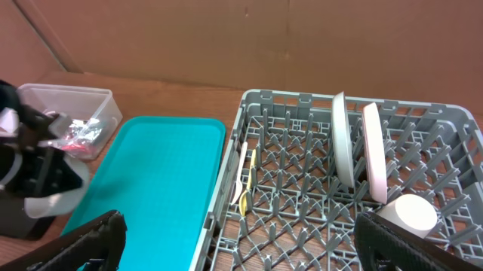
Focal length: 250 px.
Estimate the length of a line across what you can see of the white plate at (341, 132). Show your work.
Real size ≈ 15.8 cm
Edges: (336, 95), (347, 185)
Size in the image = √((347 − 336)² + (185 − 95)²) = 91 px
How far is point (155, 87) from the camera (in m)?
0.81
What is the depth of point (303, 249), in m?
0.45
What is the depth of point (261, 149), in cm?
59.8
